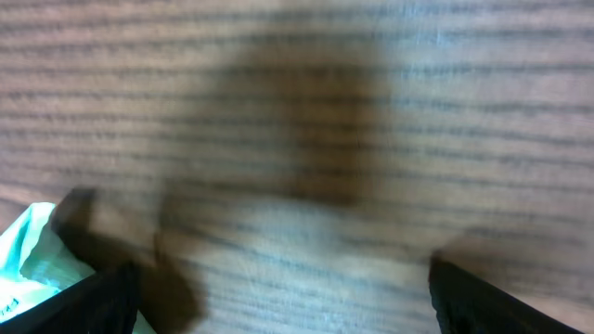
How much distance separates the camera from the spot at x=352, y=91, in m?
approximately 0.087 m

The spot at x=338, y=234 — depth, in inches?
approximately 3.8 in

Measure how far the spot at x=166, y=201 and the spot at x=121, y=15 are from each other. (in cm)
approximately 6.1 cm

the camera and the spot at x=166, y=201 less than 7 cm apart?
no

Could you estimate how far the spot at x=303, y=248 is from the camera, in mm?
approximately 100 mm

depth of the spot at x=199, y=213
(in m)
approximately 0.103 m

